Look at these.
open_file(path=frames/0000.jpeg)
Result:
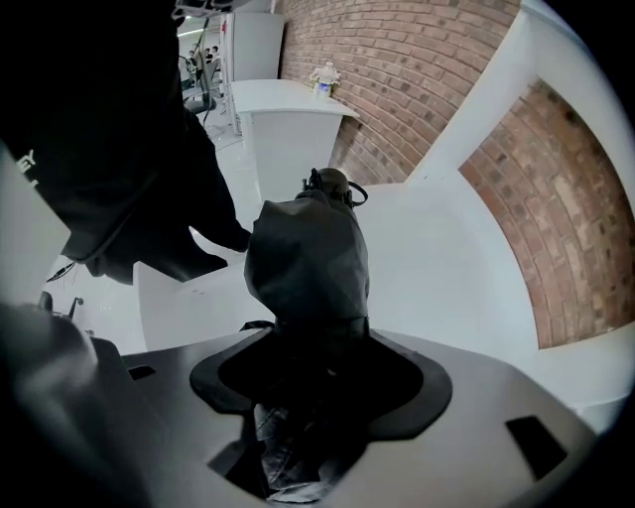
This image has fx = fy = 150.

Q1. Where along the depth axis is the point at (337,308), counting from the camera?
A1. 3.3 inches

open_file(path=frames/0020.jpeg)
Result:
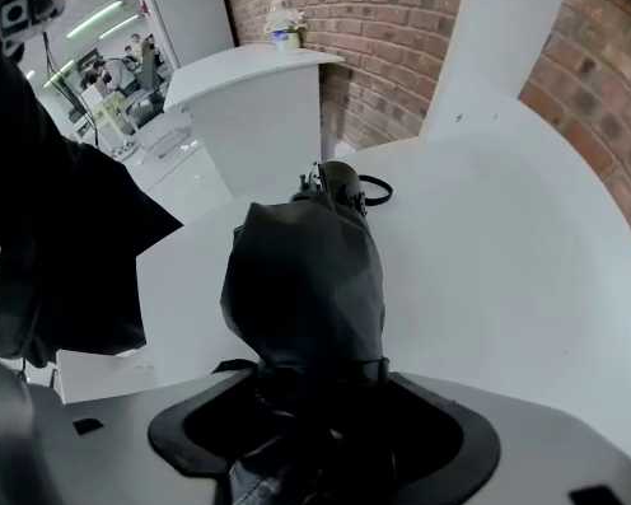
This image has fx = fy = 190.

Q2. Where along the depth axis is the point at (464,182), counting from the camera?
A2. 7.4 inches

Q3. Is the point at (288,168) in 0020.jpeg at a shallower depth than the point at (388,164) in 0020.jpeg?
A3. No

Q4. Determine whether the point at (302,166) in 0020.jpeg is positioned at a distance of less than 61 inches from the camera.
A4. Yes

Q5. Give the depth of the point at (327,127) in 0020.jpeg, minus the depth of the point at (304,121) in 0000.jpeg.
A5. 13.3 inches

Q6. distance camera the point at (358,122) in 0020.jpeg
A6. 28.8 inches

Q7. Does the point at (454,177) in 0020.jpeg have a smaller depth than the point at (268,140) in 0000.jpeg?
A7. Yes

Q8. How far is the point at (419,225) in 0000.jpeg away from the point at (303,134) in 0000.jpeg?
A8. 28.4 inches

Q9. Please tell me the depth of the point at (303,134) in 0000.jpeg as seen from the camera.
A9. 25.3 inches

